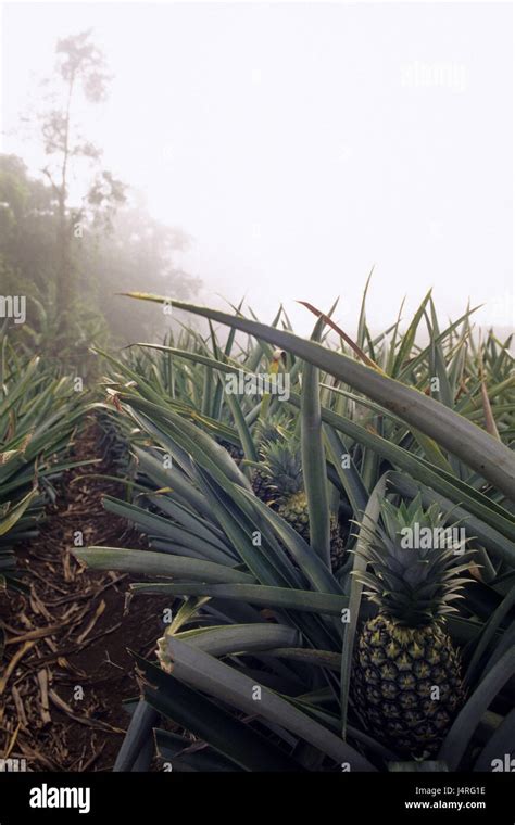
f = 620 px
width of the pineapple crown at pixel <413, 563>?
0.131 metres
Give me a length estimate for the ripe pineapple at pixel <407, 634>.
0.288 metres
